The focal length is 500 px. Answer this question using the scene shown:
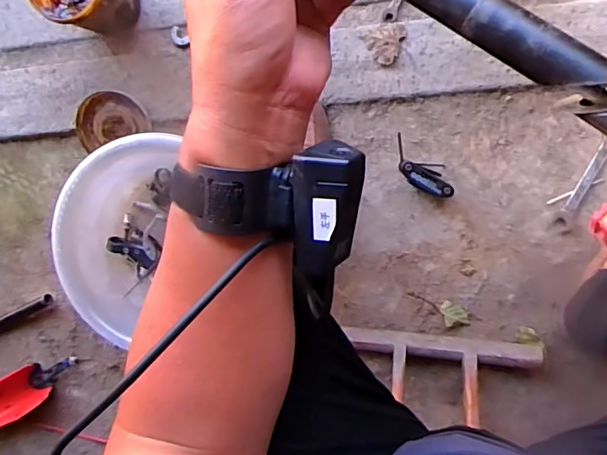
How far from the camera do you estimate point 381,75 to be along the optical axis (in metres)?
0.785

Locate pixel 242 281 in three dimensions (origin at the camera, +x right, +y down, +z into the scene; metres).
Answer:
(-0.035, 0.031, 0.290)

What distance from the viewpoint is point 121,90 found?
0.857 meters

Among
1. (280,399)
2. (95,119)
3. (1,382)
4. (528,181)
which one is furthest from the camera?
(1,382)

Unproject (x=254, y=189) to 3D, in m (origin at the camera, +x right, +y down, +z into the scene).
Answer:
(-0.027, -0.021, 0.273)

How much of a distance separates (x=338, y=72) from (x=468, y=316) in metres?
0.457

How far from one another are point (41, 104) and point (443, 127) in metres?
0.730

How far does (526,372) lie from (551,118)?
417 mm

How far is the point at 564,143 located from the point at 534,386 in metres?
0.397

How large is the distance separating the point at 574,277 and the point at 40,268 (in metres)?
0.981

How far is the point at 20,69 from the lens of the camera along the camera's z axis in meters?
0.916

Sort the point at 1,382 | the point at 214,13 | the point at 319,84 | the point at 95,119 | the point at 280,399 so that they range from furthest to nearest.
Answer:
the point at 1,382
the point at 95,119
the point at 280,399
the point at 319,84
the point at 214,13

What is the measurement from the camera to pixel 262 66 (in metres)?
0.250

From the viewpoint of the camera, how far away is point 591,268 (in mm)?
761

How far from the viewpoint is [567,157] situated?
783 mm

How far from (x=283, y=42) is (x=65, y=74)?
793mm

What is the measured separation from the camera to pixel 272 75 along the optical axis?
257mm

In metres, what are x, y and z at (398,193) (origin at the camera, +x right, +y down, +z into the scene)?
(0.159, -0.057, 0.835)

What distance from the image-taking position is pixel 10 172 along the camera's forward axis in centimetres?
98.4

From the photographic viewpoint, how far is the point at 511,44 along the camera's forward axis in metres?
0.215

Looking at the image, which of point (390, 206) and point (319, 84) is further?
point (390, 206)

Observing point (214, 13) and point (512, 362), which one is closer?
point (214, 13)
